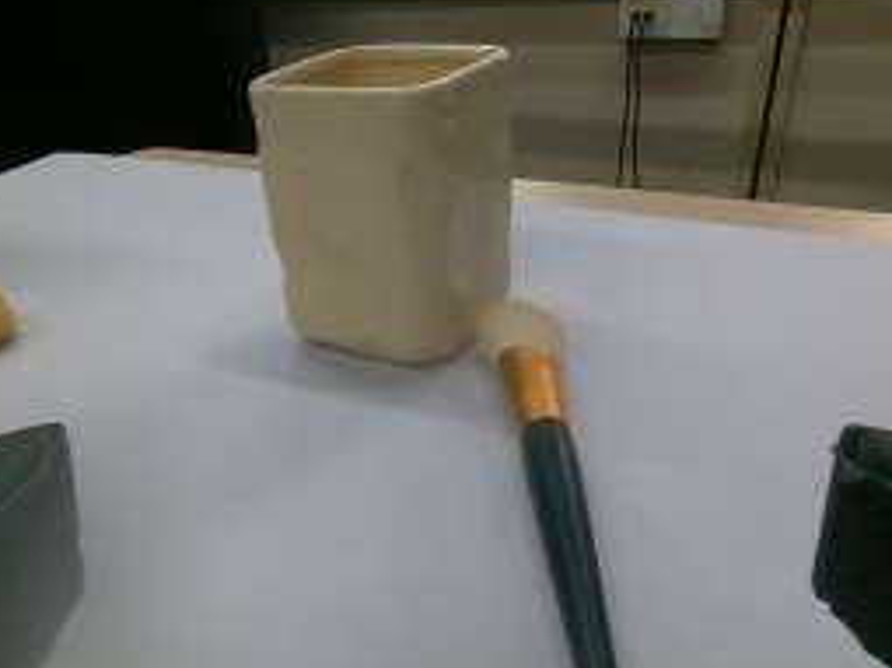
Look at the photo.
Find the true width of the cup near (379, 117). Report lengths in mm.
I'd say 96 mm.

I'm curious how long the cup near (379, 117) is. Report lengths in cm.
It's about 13.5 cm long.

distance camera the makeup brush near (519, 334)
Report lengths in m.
Somewhere near 0.290 m.

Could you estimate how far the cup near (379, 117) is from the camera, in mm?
Looks like 251 mm.

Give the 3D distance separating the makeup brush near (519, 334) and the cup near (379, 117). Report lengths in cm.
About 9.5 cm, straight-line.

